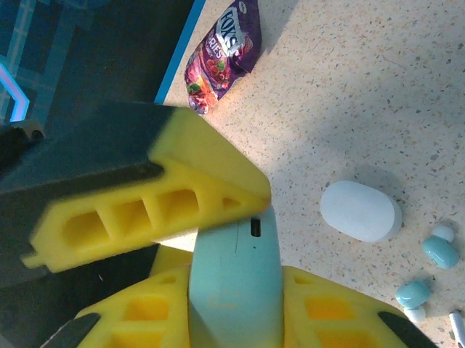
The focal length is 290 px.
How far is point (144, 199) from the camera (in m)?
0.071
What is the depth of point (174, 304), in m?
0.068
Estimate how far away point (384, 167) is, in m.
0.229
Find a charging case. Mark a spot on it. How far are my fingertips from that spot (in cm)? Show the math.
Where the fingertips would meet: pixel (237, 282), depth ≈ 9.3 cm
Charging case: pixel (232, 254), depth ≈ 7.6 cm
Forward = object depth - fingertip depth = 7.6 - 9.3 = -1.7 cm
Right of the fingertips ≈ -0.2 cm
Down from the fingertips ≈ -1.4 cm
Straight-line distance = sqrt(forward^2 + right^2 + down^2) = sqrt((-1.7)^2 + (-0.2)^2 + (-1.4)^2) = 2.2 cm
